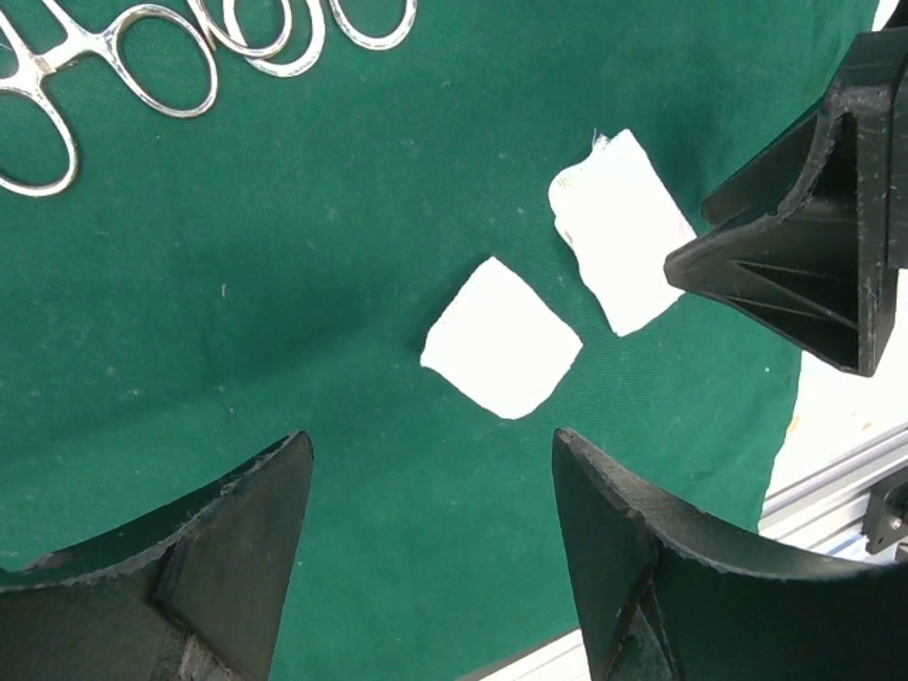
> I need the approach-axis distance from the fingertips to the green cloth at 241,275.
about 5.2 cm
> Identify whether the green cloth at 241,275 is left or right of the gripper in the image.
left
